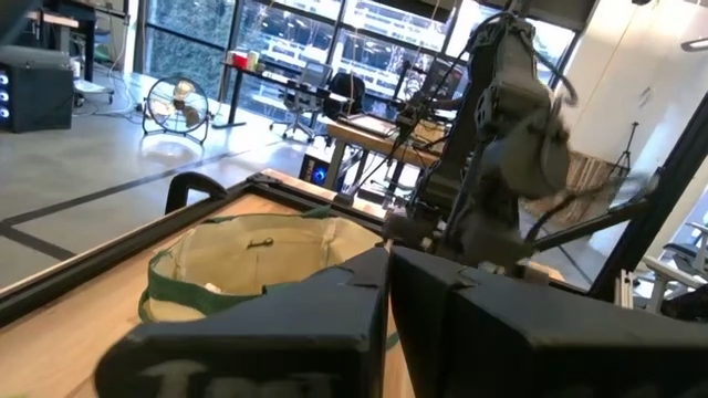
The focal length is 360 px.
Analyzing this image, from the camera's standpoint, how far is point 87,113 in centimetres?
354.1

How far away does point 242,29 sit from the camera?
4.544m

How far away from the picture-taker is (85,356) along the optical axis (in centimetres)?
30.7

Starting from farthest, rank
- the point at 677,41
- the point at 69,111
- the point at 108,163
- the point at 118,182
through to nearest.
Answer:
the point at 677,41, the point at 69,111, the point at 108,163, the point at 118,182

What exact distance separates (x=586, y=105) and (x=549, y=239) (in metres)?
4.289

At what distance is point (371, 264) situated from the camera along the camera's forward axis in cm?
8.5

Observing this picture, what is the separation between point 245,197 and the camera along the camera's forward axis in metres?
0.715

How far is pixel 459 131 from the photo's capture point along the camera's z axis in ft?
2.136

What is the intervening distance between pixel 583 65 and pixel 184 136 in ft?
14.652

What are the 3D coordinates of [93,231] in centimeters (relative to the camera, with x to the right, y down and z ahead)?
(-138.1, 15.3, 186.5)

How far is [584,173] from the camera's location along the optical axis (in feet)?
14.562

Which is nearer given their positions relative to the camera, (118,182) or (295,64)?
(118,182)

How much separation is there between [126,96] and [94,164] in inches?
74.10

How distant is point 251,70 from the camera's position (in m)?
4.223

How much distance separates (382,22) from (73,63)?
3.242 meters

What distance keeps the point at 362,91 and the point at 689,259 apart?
3721 mm

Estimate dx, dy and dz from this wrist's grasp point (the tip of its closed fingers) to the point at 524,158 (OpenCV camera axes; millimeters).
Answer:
(169, -66, 270)

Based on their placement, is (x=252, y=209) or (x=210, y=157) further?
(x=210, y=157)

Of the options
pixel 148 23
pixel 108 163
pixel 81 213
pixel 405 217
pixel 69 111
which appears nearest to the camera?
pixel 405 217

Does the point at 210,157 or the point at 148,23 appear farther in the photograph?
the point at 148,23

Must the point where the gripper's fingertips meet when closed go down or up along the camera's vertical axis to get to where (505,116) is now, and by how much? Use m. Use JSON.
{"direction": "up", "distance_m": 0.118}

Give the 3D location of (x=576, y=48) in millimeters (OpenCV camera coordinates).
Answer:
(2472, -1732, 3971)

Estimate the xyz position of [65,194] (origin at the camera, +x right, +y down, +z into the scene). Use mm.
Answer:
(-1729, -51, 2110)

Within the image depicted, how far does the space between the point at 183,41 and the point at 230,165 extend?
240.9 centimetres

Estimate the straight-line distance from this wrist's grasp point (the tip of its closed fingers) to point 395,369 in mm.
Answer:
342

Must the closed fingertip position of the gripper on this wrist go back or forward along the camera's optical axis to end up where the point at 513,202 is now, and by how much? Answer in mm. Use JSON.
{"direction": "forward", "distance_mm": 294}

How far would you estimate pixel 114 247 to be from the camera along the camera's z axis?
17.12 inches
